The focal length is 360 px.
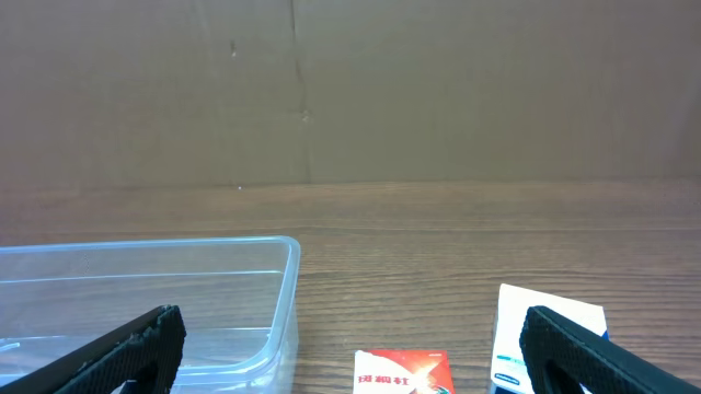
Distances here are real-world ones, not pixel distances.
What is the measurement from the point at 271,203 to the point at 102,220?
266 mm

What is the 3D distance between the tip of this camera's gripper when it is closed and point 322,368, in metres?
0.23

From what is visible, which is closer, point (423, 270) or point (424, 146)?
point (423, 270)

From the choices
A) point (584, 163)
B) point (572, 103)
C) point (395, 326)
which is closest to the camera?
point (395, 326)

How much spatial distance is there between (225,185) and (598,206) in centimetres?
60.6

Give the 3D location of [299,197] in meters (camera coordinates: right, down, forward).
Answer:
(-0.080, 0.003, 0.594)

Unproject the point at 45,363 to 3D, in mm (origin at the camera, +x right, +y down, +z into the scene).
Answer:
(-269, 150, 314)

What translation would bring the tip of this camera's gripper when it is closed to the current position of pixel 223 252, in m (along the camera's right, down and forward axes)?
(-0.106, 0.014, 0.210)

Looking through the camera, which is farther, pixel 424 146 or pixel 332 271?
pixel 424 146

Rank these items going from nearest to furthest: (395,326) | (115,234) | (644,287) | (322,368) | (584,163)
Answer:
(322,368) < (395,326) < (644,287) < (115,234) < (584,163)

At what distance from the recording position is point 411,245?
450mm

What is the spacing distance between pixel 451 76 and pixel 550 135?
0.629 ft

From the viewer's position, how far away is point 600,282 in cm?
36.8

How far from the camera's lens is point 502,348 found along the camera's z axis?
0.26m

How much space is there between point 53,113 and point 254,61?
0.38m

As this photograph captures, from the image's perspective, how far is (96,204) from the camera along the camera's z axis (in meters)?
0.62

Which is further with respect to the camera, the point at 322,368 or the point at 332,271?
the point at 332,271

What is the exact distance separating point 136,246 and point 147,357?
0.27 meters

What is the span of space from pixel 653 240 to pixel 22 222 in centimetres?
90.7

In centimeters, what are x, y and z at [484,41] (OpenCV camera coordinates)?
(20.1, -22.7, 51.8)

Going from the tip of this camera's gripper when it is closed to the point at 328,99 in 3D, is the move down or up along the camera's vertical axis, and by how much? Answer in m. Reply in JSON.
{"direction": "up", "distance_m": 0.190}

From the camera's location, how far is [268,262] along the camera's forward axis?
0.31 metres

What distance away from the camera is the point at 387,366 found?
0.851ft

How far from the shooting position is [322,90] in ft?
1.85

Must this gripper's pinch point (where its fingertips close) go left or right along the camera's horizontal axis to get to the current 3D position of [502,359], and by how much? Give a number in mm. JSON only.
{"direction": "right", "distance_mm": 110}

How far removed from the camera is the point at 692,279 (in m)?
0.36

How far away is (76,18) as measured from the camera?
538 mm
